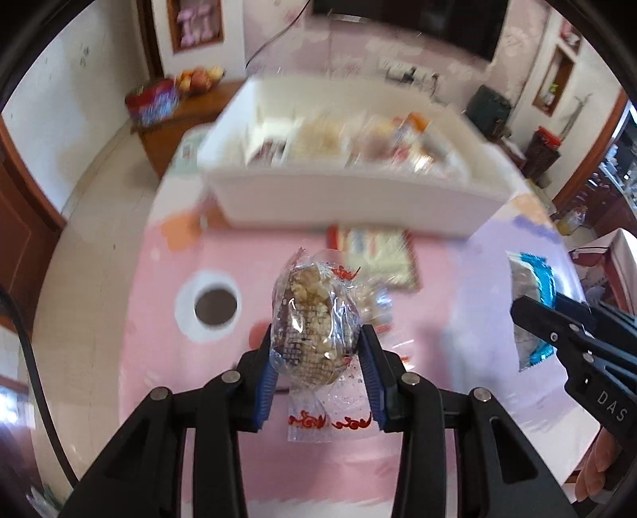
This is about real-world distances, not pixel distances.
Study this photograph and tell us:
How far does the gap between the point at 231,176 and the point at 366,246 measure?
0.14 meters

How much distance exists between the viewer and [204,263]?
225 millimetres

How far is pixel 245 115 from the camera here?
285mm

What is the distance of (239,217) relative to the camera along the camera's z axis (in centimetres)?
24.4

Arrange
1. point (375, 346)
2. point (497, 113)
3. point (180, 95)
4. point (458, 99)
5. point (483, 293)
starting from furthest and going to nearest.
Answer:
1. point (458, 99)
2. point (497, 113)
3. point (180, 95)
4. point (483, 293)
5. point (375, 346)

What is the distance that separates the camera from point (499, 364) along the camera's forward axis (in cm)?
18.6

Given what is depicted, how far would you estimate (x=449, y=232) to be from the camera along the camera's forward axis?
0.26 meters

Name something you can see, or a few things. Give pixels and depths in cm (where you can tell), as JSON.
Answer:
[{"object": "fruit bowl", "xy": [199, 80], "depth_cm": 76.1}, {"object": "packet", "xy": [534, 283]}, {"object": "white bin", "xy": [350, 199], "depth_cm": 21.8}, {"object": "clear-wrapped brown nut snack", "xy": [313, 319]}]

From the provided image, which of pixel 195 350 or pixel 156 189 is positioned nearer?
pixel 195 350

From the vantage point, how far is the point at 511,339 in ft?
0.65

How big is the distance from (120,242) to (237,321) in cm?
128.1

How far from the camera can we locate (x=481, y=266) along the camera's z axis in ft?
0.79

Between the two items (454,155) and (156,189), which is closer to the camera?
(454,155)

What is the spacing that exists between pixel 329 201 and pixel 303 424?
183 mm

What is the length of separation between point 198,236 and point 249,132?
18.5 centimetres

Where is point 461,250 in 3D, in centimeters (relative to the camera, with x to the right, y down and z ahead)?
(16.7, -2.3, 24.8)

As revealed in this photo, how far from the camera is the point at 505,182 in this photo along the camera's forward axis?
0.19m

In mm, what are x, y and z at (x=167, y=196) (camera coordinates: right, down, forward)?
(-196, -97, 270)
